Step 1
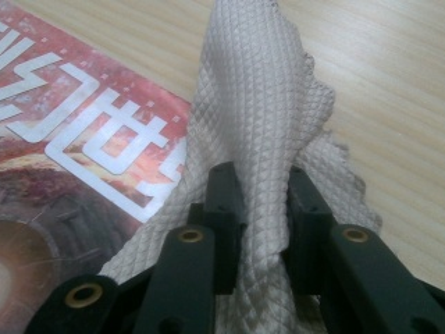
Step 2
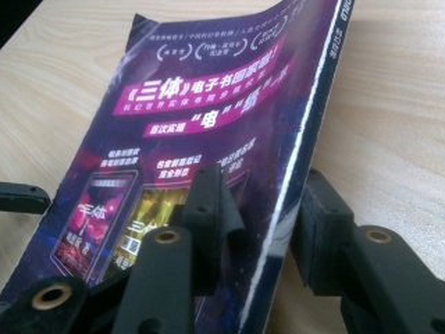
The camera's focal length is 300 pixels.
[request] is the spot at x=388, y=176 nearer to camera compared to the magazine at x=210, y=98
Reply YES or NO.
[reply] YES
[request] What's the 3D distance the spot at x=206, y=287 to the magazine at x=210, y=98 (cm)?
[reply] 12.6
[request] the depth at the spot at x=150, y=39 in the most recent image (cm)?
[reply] 22.9
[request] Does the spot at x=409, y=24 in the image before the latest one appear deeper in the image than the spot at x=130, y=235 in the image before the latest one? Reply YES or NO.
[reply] YES
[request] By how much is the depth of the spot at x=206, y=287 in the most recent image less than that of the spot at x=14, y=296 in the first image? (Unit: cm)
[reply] 2.0
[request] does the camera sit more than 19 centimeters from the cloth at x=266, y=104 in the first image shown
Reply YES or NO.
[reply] NO
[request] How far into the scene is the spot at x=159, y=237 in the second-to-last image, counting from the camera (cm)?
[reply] 8.7
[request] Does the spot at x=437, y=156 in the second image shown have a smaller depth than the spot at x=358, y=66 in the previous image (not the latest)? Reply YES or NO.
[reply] YES
